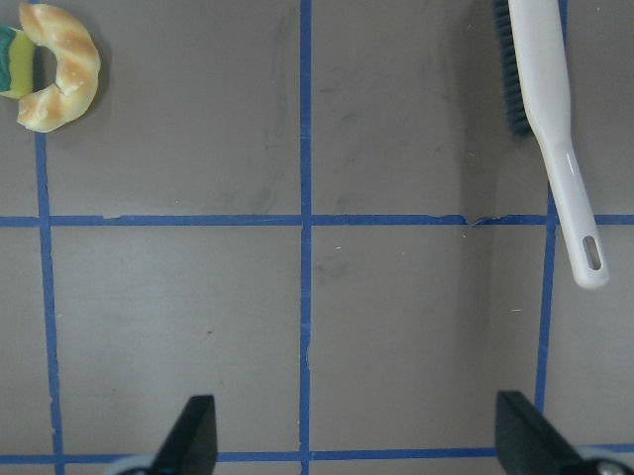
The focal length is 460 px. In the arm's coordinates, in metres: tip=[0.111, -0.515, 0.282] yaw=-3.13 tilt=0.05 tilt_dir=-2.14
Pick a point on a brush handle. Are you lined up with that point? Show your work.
Brush handle: at (536, 24)
Where the gripper would land: (325, 282)
Error right in the image ≈ 0.172 m
Error up in the image ≈ 0.219 m
Image right, in the arm's axes = (cos(yaw), sin(yaw)) = (cos(-3.13), sin(-3.13)) = (-1.000, -0.012)
Image up, in the arm's axes = (-sin(yaw), cos(yaw)) = (0.012, -1.000)
Move = error right × image right + error up × image up = 0.172 × (-1.000, -0.012) + 0.219 × (0.012, -1.000) = (-0.169, -0.221) m
Goal = tip + move = (0.111, -0.515) + (-0.169, -0.221) = (-0.058, -0.736) m
Distance to move = √((-0.169)² + (-0.221)²) = 0.278 m
Lined up (within 0.02 m)? 0.278 ≥ 0.02, so no
